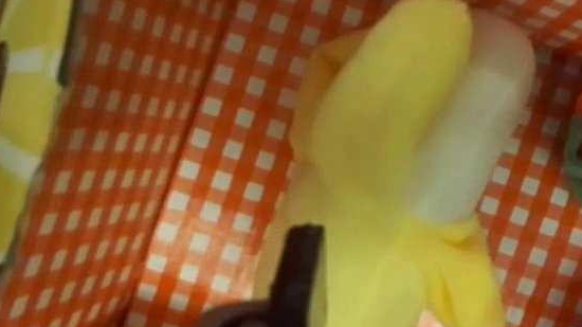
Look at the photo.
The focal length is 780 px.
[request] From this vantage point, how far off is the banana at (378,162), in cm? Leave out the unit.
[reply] 18.5
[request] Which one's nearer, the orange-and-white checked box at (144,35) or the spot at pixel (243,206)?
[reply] orange-and-white checked box at (144,35)
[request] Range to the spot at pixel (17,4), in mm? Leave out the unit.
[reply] 150
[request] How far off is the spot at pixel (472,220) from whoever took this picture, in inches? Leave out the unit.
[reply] 7.9
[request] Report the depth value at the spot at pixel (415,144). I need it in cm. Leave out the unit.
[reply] 18.4
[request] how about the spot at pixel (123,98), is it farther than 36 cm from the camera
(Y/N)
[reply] N.
